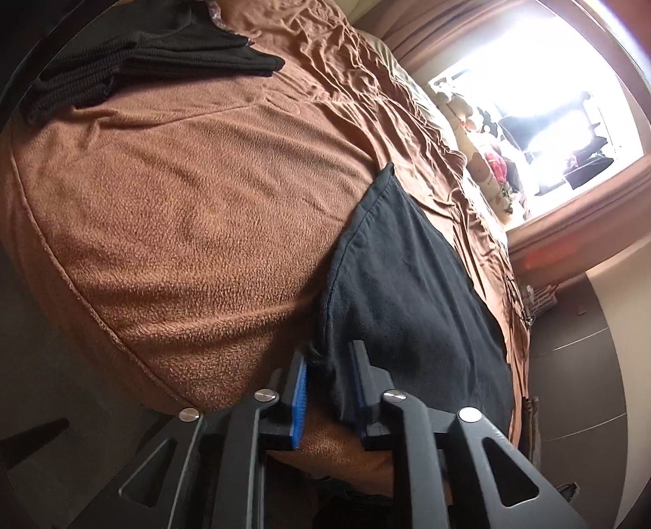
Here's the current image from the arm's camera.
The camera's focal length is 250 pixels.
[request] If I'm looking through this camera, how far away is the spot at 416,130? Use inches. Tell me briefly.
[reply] Estimated at 23.4 in.
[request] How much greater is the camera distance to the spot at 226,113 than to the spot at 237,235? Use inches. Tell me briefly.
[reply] Just about 1.3 in.
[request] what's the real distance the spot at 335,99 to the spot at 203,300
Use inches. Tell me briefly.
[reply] Straight line: 17.3 in.
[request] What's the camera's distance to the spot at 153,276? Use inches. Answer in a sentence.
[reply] It's roughly 3.7 in from the lens.
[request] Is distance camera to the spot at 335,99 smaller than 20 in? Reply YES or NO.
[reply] YES
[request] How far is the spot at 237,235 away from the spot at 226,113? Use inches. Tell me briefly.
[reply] Around 5.2 in.
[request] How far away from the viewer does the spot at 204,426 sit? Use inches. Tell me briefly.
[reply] Estimated at 2.5 in.
